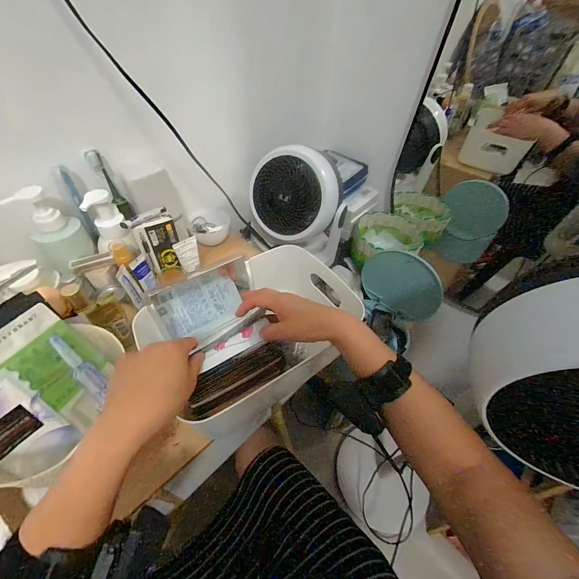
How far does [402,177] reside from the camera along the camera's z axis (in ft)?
3.219

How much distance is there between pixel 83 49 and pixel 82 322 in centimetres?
37.3

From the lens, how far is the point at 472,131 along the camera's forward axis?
104.2 centimetres

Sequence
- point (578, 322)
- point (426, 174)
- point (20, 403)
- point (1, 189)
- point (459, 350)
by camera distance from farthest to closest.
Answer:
point (426, 174) → point (459, 350) → point (1, 189) → point (20, 403) → point (578, 322)

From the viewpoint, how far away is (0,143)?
0.384 metres

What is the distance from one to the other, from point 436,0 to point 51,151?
714 millimetres

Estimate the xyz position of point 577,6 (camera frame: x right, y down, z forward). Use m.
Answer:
(1.221, -1.200, 1.186)

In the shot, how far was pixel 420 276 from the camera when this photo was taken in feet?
1.955

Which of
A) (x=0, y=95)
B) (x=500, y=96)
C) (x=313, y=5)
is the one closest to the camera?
(x=0, y=95)

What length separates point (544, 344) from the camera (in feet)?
1.202

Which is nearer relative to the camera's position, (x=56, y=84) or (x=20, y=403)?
(x=20, y=403)

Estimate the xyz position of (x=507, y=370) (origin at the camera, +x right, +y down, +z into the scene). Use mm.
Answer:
(372, 139, 477)

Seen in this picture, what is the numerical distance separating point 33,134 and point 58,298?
0.766 ft

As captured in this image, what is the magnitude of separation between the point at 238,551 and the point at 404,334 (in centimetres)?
53.4

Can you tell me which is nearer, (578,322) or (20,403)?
(578,322)

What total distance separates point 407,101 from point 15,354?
0.827 m

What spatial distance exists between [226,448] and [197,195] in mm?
531

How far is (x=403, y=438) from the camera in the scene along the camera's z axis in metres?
0.344

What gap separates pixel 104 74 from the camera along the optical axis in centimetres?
41.5

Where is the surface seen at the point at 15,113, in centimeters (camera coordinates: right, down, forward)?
(-37.0, -23.7, 37.8)

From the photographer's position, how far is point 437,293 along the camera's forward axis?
572 millimetres

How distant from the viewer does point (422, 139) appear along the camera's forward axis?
0.887 meters
